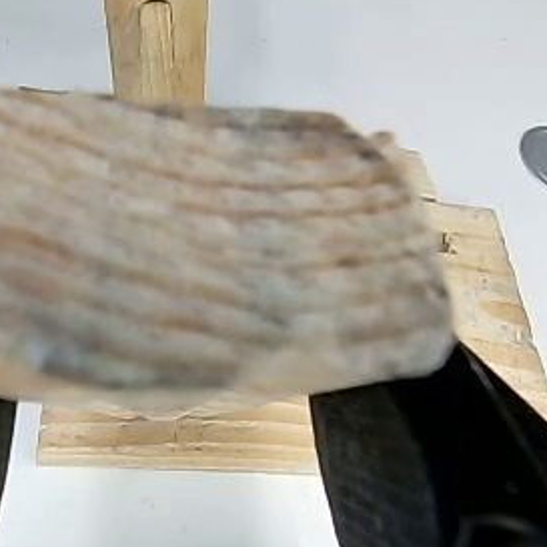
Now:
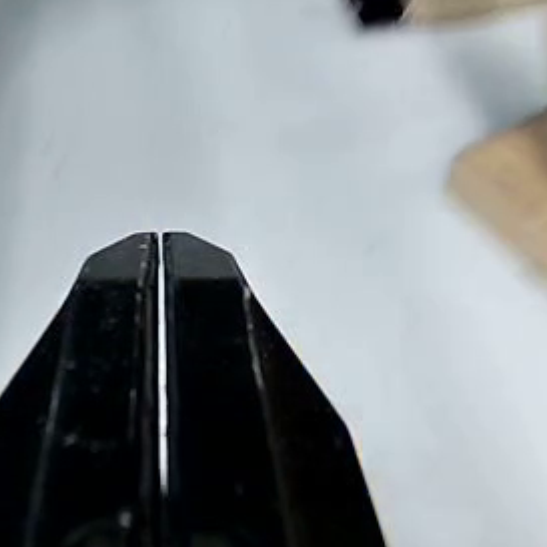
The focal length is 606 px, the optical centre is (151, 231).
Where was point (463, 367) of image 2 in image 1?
out of view
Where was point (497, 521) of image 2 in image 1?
out of view
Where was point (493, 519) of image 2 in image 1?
out of view
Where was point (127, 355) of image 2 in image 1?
on the gripper
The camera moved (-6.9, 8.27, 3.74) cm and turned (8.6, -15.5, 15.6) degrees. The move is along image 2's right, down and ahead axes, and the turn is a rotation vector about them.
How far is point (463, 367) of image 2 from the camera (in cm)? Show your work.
In image 1: out of view, so can't triangulate
Estimated depth ≈ 19.1 cm
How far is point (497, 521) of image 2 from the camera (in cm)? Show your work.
In image 1: out of view, so can't triangulate
Estimated depth ≈ 16.8 cm
